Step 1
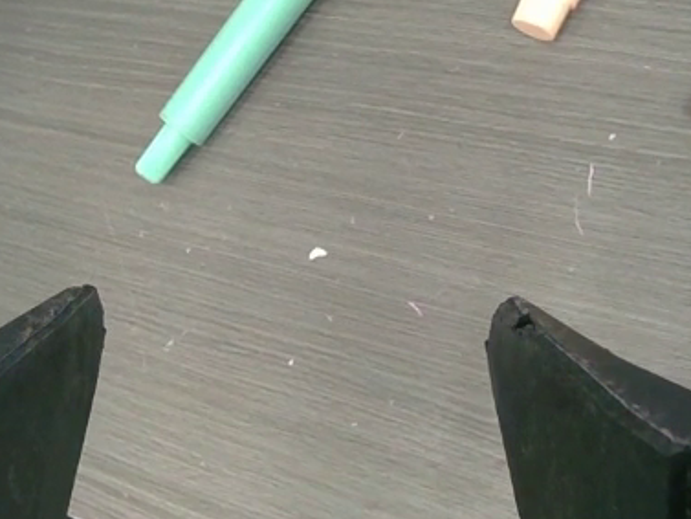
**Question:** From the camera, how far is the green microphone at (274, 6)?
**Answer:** Around 45.2 cm

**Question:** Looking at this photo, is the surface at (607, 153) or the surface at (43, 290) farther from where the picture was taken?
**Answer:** The surface at (43, 290)

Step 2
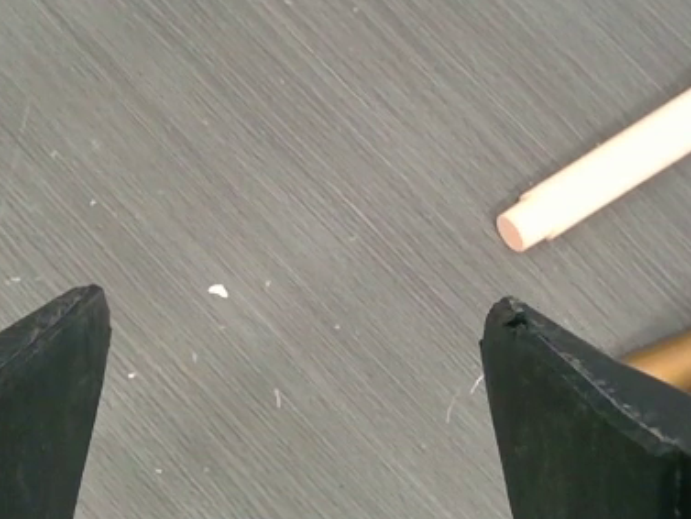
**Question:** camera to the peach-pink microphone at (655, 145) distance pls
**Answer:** Around 48.0 cm

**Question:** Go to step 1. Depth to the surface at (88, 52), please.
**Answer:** Around 52.2 cm

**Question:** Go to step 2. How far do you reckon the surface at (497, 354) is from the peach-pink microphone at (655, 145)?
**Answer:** Around 38.5 cm

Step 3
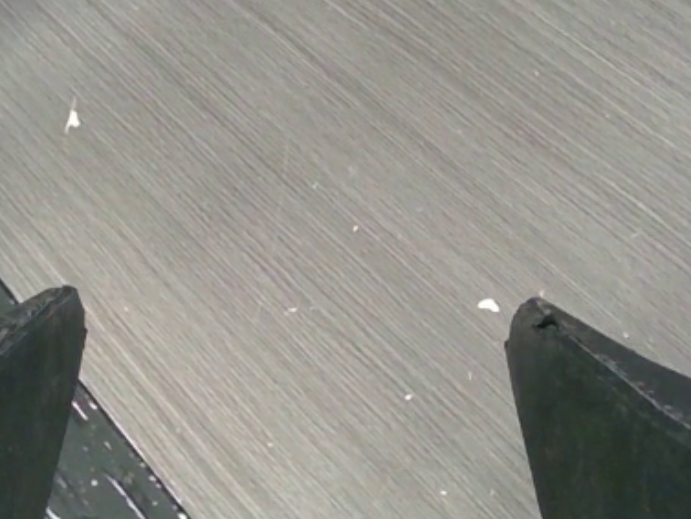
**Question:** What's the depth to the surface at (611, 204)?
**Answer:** Around 41.5 cm

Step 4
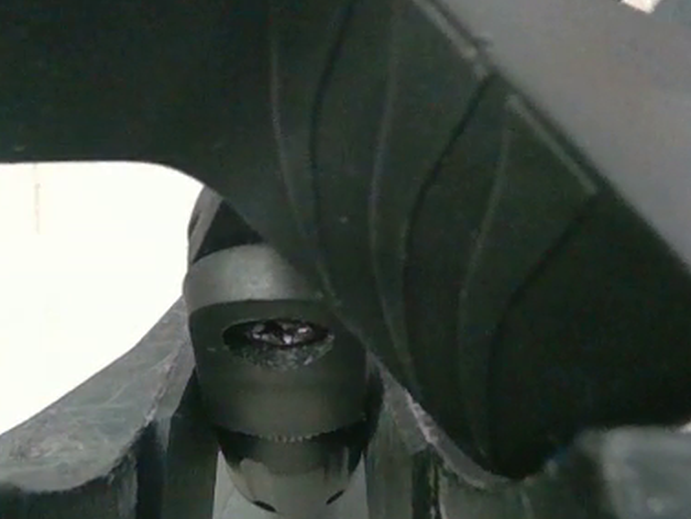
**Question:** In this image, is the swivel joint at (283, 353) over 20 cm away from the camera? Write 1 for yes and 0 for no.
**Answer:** 0

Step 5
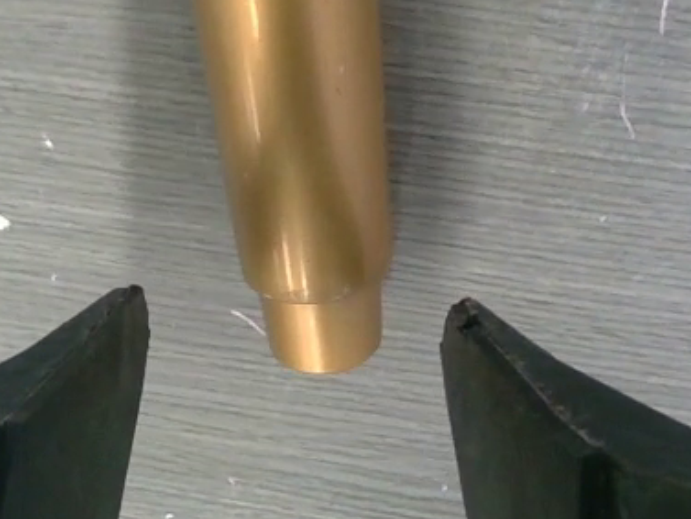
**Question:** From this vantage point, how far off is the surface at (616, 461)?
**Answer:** Around 7.3 cm

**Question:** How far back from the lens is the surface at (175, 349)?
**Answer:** Around 19.5 cm

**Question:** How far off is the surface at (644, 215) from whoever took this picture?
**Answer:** Around 17.2 cm

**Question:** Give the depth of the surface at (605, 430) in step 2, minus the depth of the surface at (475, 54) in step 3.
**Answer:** -35.4 cm

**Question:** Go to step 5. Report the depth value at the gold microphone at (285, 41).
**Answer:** Around 12.9 cm

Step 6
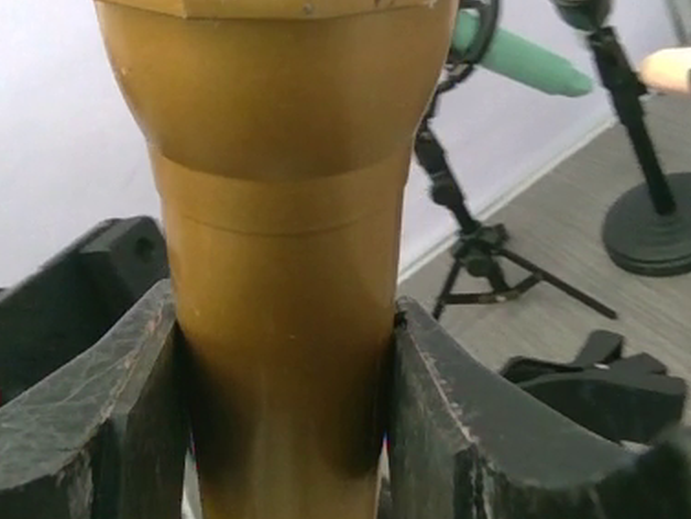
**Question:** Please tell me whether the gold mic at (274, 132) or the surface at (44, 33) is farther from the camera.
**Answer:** The surface at (44, 33)

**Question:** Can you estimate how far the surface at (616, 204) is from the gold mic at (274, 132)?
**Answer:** Around 65.6 cm

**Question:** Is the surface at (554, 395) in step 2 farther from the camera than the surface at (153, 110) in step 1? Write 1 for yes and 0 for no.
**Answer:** 0

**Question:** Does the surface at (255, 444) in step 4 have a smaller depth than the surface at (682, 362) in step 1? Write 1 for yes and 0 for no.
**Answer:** 1

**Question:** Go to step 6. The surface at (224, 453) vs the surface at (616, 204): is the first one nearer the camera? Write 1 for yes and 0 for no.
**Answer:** 1

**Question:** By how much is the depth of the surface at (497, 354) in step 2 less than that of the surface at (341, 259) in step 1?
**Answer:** 31.1 cm

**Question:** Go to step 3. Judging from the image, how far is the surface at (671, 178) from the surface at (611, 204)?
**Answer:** Around 3.3 cm

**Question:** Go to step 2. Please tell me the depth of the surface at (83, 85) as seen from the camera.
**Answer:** Around 43.4 cm

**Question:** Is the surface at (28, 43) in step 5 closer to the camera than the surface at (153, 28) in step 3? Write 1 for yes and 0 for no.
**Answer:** 1

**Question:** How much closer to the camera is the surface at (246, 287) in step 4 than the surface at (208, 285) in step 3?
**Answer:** 36.4 cm

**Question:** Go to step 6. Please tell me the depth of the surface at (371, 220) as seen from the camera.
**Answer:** Around 10.8 cm

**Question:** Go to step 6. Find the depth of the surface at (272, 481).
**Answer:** Around 12.9 cm

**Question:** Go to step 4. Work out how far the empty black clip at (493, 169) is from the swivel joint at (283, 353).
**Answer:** Around 5.0 cm

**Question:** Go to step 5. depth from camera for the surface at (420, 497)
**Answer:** Around 21.5 cm

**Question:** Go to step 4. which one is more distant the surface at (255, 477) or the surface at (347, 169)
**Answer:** The surface at (255, 477)

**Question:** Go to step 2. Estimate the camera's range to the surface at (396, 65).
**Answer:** Around 48.5 cm

